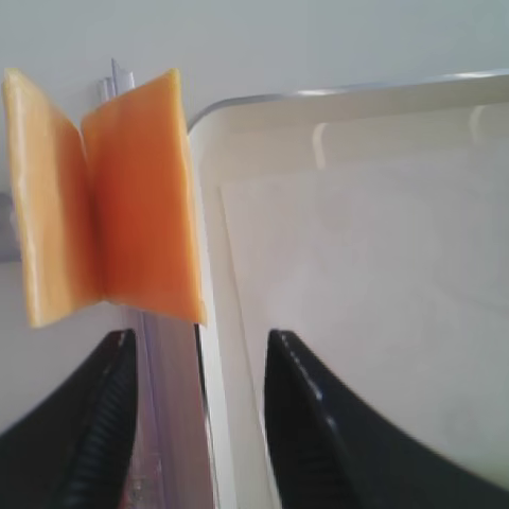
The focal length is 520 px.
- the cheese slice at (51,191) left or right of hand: left
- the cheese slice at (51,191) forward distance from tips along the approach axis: 7 centimetres
